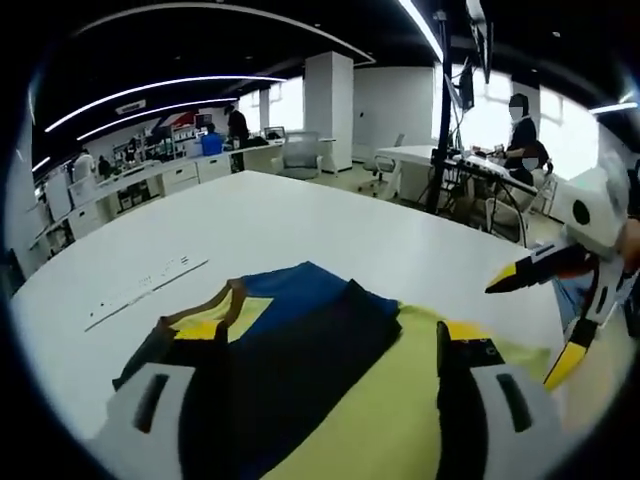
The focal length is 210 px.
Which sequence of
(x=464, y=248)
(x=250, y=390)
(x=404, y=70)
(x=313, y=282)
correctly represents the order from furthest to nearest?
(x=404, y=70) > (x=464, y=248) > (x=313, y=282) > (x=250, y=390)

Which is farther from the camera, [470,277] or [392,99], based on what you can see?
[392,99]

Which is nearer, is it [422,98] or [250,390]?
[250,390]

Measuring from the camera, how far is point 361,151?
15.357 feet

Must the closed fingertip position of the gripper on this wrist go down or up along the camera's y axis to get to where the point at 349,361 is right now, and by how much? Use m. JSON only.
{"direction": "down", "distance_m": 0.068}

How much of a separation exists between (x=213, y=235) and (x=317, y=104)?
13.777ft

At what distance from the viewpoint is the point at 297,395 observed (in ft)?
0.463

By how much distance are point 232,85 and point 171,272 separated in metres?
6.775

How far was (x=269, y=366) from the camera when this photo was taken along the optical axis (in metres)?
0.164

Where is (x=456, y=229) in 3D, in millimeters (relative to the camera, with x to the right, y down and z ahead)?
(288, -14, 418)

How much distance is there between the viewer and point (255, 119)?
5.337 m

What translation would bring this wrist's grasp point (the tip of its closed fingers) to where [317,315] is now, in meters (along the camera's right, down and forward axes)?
(-0.011, 0.038, 0.099)

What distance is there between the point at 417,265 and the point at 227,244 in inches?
13.28

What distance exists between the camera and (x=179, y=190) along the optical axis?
170.6 cm

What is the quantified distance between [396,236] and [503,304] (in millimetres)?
237

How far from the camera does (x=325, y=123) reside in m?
3.764

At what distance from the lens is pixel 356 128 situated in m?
4.516

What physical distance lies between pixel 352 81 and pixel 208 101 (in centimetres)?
440.2

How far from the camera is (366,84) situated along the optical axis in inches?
152.42

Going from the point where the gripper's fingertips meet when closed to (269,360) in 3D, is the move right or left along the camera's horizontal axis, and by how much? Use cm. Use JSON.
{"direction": "left", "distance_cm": 5.5}

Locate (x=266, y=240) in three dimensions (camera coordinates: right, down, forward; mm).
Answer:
(-117, 9, 379)

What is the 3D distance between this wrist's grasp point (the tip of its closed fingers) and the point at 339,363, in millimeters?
85

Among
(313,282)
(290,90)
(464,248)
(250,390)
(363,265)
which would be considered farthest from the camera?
(290,90)

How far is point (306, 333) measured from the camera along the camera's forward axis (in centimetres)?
20.1

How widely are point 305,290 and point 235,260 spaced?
5.63 inches

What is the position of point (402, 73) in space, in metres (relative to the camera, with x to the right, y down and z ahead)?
(1.559, -3.475, 3.335)

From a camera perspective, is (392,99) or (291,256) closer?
(291,256)
